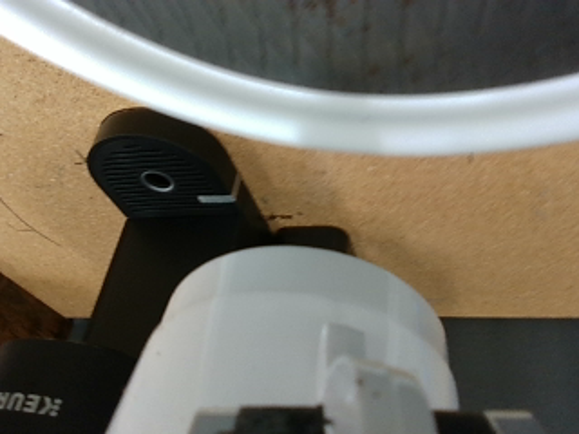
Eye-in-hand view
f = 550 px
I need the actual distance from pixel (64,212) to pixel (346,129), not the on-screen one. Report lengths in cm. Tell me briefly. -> A straight line from pixel (64,212) to pixel (346,129) would be 50.9 centimeters long.
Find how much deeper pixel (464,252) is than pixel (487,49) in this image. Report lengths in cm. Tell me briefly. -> Relative to the camera, pixel (464,252) is deeper than pixel (487,49) by 40.5 centimeters.
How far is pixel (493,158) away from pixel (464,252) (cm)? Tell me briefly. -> Measured in 3D, the distance from pixel (493,158) to pixel (464,252) is 14.2 centimeters.
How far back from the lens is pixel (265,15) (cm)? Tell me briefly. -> From the viewpoint of this photo, pixel (265,15) is 15.0 centimeters away.
